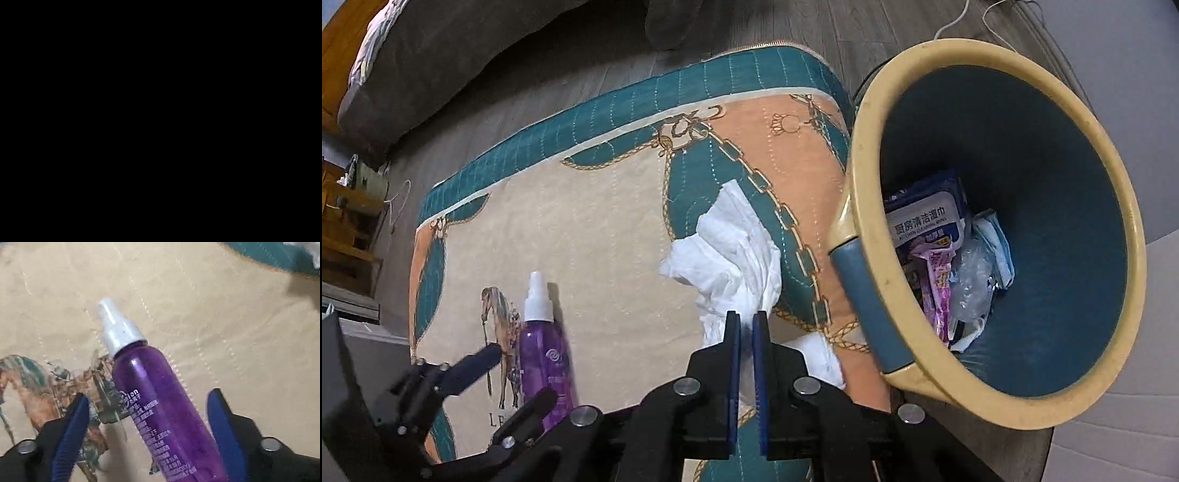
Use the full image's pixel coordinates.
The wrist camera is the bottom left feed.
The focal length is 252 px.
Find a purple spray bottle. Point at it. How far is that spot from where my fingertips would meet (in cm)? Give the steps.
Where the fingertips would meet: pixel (148, 399), depth ~ 13.1 cm
Purple spray bottle: pixel (169, 424), depth ~ 11.2 cm
Forward = object depth - fingertip depth = 11.2 - 13.1 = -1.9 cm
Right of the fingertips ~ 1.0 cm
Down from the fingertips ~ 0.7 cm
Straight-line distance = sqrt(forward**2 + right**2 + down**2) = sqrt((-1.9)**2 + 1.0**2 + 0.7**2) = 2.3 cm
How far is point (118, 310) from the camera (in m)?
0.152
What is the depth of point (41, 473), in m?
0.065
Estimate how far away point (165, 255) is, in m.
0.185
